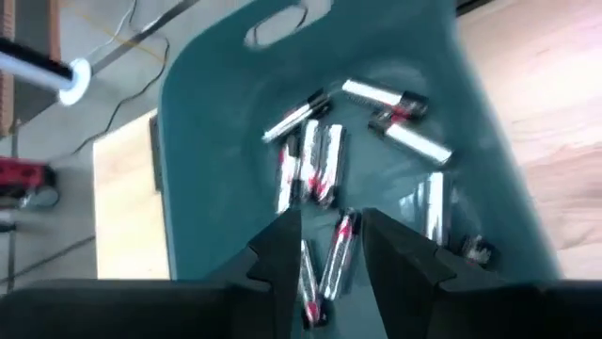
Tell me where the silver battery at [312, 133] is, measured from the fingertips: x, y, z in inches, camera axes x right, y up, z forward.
(-0.2, 1.7, 3.1)
